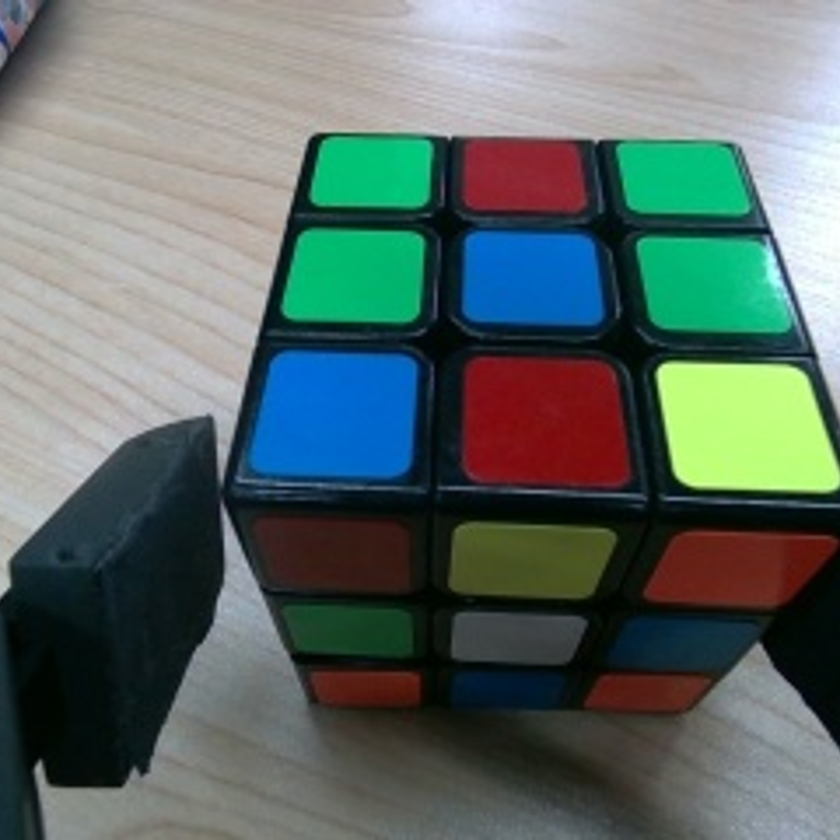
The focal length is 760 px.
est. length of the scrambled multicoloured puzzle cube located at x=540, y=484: 7 cm
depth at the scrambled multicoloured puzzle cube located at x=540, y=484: 6 cm
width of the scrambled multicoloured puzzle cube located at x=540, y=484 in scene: 5 cm
